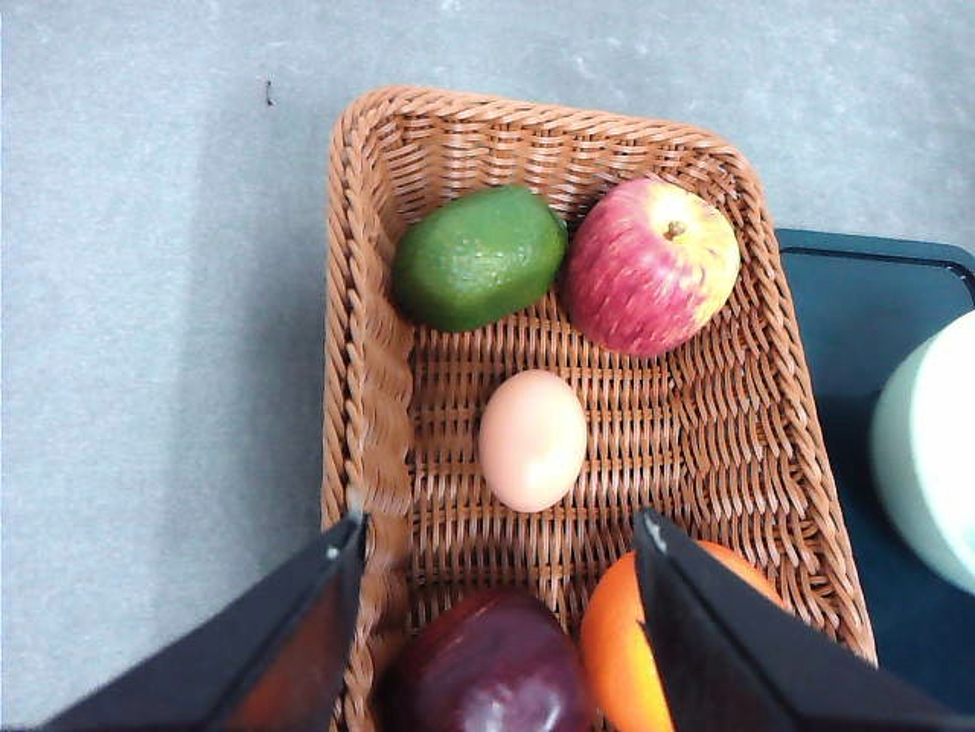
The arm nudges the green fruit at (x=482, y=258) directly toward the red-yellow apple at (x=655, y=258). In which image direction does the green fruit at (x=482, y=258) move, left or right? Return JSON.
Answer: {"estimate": "right"}
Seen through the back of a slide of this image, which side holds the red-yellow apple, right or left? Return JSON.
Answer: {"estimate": "left"}
